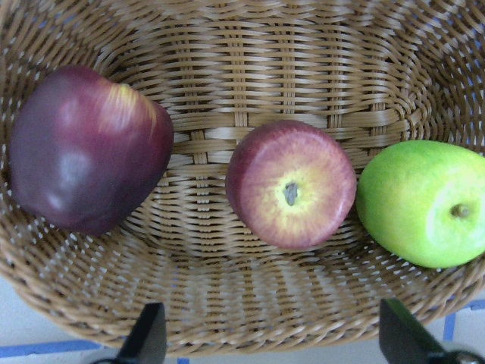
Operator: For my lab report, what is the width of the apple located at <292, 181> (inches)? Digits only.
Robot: 3.0
